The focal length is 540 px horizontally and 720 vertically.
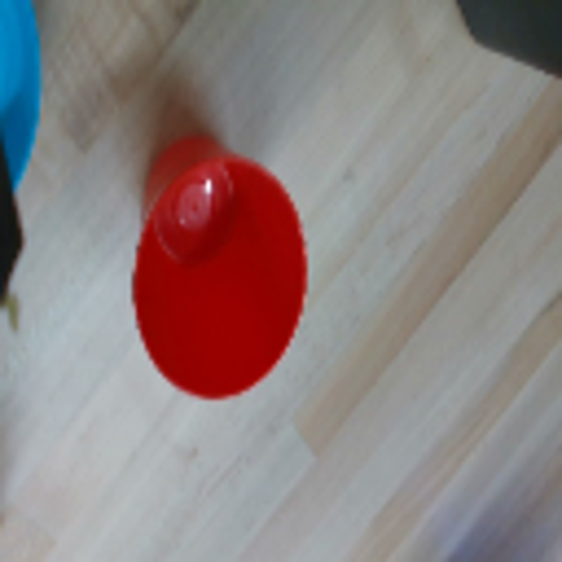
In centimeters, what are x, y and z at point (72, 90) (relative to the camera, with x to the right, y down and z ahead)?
(-10.5, -7.1, 27.4)

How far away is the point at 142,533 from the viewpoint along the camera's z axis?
33.9cm

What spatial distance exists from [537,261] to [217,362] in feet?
0.831

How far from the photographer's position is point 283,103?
306mm

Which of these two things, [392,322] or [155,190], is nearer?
[155,190]

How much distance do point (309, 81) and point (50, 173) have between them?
0.472 feet

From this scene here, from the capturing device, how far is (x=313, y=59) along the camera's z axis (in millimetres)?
307

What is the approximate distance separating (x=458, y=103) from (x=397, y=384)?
5.60 inches

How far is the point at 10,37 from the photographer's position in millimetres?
266

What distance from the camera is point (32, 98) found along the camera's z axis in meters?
0.256

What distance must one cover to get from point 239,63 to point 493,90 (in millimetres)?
164

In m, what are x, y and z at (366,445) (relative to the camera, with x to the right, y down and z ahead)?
(0.058, 0.086, 0.374)

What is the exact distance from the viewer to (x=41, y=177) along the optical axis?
0.916ft

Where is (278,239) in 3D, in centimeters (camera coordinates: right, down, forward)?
(-0.1, -1.5, 26.3)

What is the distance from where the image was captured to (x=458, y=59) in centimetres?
33.2

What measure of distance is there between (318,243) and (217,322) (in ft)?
0.296

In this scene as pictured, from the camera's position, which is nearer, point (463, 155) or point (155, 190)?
point (155, 190)

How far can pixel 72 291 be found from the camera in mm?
292

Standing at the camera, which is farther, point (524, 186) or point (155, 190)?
point (524, 186)

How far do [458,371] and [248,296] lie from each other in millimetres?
186

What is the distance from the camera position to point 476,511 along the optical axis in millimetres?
423
